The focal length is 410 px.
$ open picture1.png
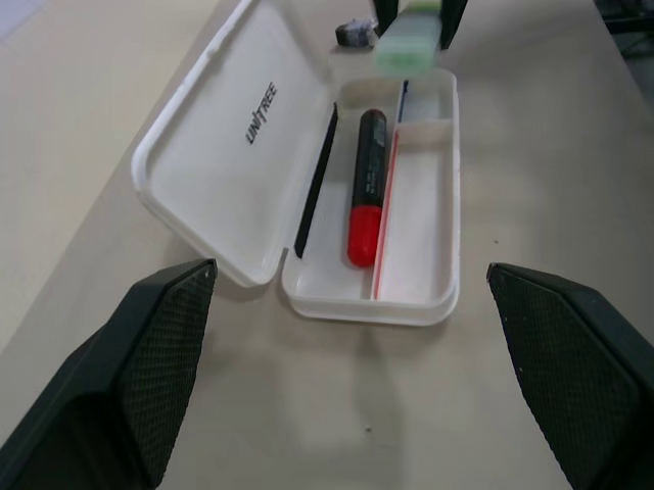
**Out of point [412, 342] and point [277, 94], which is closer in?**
point [412, 342]

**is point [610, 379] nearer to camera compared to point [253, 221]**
yes

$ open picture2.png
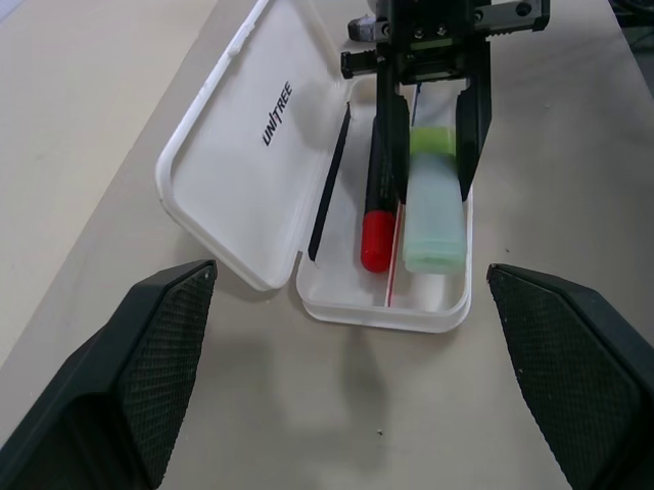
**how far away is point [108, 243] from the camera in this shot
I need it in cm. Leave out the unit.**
30.5

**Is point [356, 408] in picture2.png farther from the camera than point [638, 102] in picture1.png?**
no

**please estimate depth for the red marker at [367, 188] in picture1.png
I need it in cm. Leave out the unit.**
24.0

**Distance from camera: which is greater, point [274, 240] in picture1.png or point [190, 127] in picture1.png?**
point [274, 240] in picture1.png

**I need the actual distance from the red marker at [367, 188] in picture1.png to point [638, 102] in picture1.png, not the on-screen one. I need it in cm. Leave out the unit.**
19.0

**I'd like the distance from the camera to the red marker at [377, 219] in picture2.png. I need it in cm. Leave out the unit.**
22.7

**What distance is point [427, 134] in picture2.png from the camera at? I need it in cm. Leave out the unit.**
21.9

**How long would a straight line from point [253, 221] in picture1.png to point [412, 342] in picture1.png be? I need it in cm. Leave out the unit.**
10.4

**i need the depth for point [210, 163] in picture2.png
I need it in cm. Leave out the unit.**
18.2

